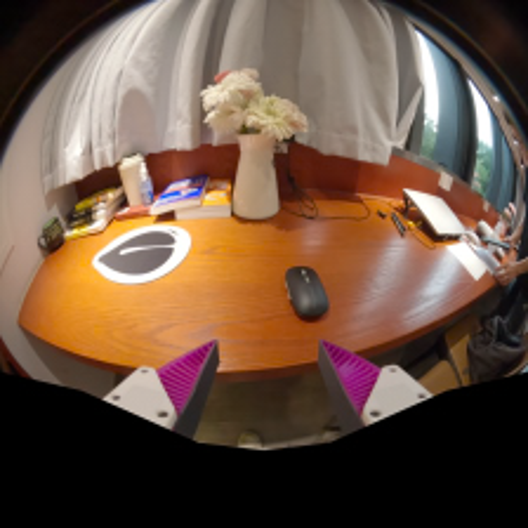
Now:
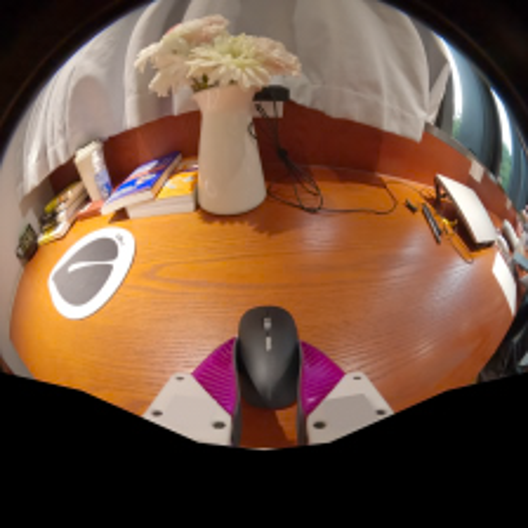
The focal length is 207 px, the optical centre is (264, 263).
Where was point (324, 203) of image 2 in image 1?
[319, 213]
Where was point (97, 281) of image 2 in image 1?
[160, 257]
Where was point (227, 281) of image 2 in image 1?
[265, 254]
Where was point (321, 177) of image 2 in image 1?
[314, 197]
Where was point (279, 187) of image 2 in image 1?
[286, 204]
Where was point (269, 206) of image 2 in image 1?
[282, 215]
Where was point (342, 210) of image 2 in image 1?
[331, 218]
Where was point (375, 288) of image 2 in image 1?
[355, 258]
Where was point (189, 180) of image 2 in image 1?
[224, 195]
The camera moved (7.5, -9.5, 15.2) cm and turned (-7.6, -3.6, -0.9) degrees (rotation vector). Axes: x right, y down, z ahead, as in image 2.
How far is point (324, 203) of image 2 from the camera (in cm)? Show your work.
Match in image 1: (319, 213)
Lens distortion: small
Corrected for the turn = (319, 213) rotated by (7.6, 3.6, 0.9) degrees = (337, 183)
Disparity in y = 183 - 203 = -20 px
Pixels from centre = 183 - 263 = -80 px
Depth = (focal length · move down - pixels from centre · move ahead) / disparity = (207 · (-9.5) - (-80) · 15.2) / (-20) = (-1966.5 - (-1216)) / (-20) = -750.5 / (-20) = 37.5 cm
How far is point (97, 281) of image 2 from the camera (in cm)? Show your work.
Match in image 1: (160, 257)
Lens distortion: too large to triangulate
Depth ≈ 24.6 cm
